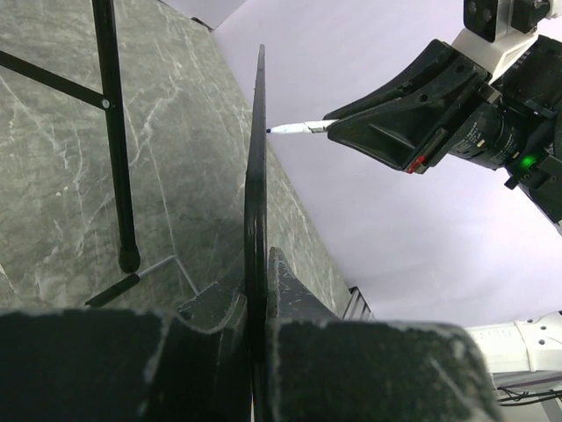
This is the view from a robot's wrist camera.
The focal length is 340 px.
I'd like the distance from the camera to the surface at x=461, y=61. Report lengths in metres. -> 0.265 m
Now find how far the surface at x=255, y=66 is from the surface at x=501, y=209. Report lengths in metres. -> 0.610 m
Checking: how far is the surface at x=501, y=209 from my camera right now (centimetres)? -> 67.3 cm
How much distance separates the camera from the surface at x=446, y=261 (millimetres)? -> 732 mm
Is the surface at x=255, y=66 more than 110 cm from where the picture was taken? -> Nope
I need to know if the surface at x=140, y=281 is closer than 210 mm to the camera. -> Nope
